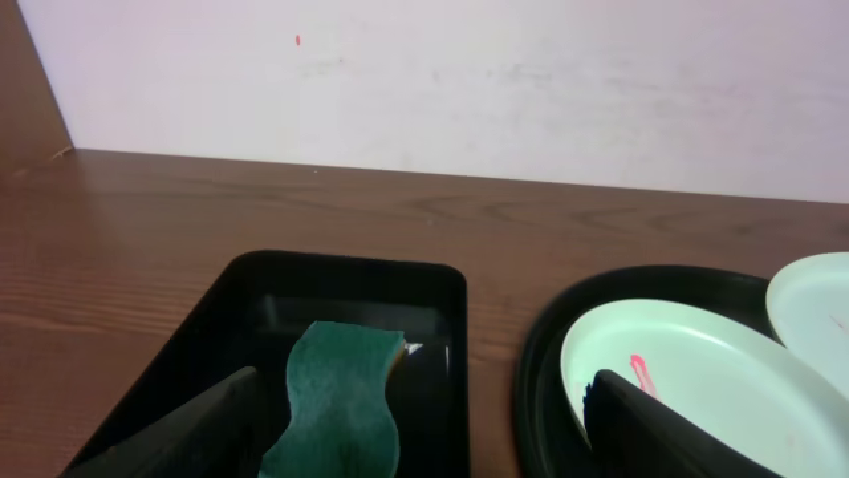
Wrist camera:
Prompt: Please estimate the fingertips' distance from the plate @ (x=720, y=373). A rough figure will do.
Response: 31 cm

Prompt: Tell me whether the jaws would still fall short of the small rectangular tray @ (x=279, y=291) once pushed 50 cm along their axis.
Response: no

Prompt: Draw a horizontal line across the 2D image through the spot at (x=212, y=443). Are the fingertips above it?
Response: yes

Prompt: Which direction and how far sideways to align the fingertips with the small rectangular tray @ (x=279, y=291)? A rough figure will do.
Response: 13 cm left

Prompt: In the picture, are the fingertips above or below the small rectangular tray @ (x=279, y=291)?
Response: below

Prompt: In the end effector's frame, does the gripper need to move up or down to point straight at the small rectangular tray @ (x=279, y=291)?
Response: down

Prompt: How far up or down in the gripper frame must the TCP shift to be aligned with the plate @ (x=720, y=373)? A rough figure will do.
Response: 15 cm down

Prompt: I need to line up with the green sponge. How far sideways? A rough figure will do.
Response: 5 cm left

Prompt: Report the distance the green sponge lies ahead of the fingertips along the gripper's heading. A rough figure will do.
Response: 8 cm

